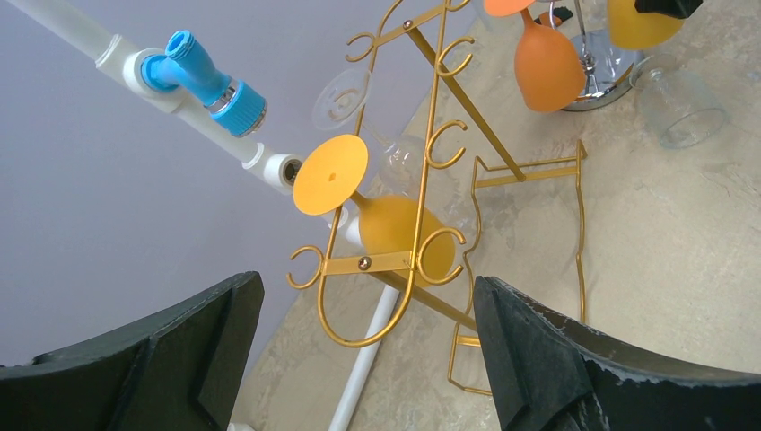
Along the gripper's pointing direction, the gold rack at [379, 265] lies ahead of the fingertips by 2.5 in.
